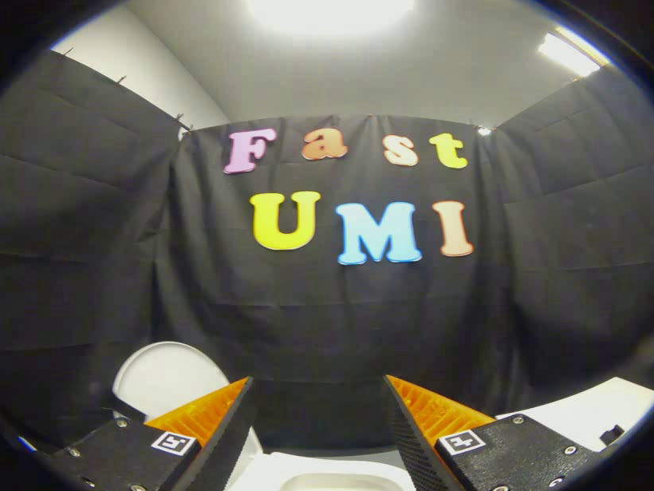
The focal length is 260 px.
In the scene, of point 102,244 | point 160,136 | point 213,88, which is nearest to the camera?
point 102,244

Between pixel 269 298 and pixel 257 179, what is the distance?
0.720 metres

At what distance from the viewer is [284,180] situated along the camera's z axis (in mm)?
1315

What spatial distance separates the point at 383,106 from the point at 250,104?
1.610 m

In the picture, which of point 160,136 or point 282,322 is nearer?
point 282,322

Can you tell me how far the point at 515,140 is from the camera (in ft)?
3.487

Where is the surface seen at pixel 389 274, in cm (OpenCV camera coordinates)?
(26.9, 13.8, 109.1)

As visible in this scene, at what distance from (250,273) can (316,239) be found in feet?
1.110

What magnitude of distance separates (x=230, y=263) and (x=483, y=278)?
1.187 meters

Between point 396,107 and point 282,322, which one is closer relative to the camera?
point 282,322

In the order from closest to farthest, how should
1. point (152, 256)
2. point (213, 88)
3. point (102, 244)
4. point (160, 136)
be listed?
1. point (102, 244)
2. point (152, 256)
3. point (160, 136)
4. point (213, 88)

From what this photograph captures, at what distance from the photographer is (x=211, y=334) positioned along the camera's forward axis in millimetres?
1028

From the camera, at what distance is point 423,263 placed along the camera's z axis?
3.615ft

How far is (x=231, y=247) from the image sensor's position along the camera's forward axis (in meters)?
1.159

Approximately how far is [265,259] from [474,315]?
3.311 feet

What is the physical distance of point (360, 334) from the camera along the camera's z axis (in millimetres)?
1008

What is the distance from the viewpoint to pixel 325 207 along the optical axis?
4.040 ft

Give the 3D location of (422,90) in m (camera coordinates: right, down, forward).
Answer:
(1.030, -1.989, 2.255)

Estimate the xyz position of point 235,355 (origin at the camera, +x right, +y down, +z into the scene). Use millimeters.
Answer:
(-403, 543, 998)

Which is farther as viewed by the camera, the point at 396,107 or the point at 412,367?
the point at 396,107

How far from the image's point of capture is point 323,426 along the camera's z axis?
0.886 meters

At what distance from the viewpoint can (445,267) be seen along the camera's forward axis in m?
1.093

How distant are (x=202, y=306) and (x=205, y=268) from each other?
7.97 inches
